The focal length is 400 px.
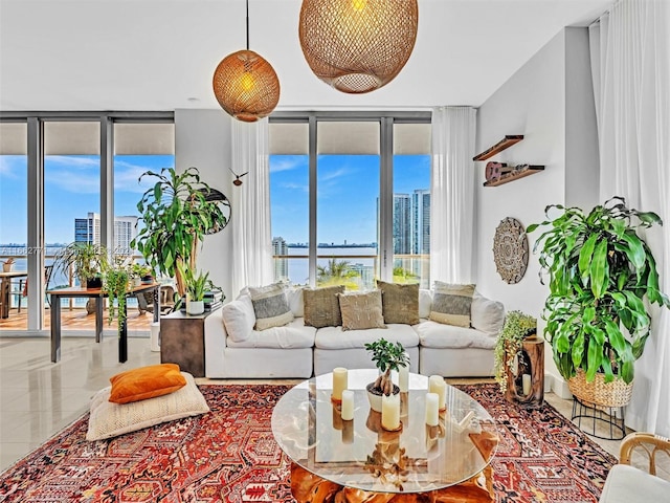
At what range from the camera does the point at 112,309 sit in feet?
12.6

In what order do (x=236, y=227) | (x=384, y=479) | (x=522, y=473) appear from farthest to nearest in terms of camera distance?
(x=236, y=227) → (x=522, y=473) → (x=384, y=479)

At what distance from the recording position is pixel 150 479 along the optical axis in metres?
2.12

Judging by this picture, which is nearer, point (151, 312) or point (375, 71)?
point (375, 71)

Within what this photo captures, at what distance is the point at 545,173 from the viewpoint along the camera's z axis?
336cm

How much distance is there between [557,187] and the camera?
318cm

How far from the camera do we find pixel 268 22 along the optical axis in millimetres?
3023

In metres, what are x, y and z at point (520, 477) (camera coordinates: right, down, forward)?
(1.01, 1.23, 2.16)

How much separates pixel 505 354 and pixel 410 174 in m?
2.72

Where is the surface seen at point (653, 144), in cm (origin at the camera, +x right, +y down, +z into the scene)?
(202, -68, 251)

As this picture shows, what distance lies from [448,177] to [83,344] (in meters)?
4.89

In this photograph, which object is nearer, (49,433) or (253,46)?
(49,433)

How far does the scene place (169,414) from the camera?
275 centimetres

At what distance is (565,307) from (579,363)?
19.3 inches

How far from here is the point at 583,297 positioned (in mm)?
2584

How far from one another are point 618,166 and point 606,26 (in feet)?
3.48

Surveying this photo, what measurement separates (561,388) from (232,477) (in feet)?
8.61

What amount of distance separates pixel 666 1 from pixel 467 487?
298 centimetres

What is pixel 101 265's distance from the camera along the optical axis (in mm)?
4250

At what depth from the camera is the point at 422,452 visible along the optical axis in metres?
1.71

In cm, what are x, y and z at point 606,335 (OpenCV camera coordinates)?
(167, 52, 244)

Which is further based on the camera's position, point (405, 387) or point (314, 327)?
point (314, 327)

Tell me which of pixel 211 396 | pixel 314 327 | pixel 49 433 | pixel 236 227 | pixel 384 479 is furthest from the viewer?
pixel 236 227
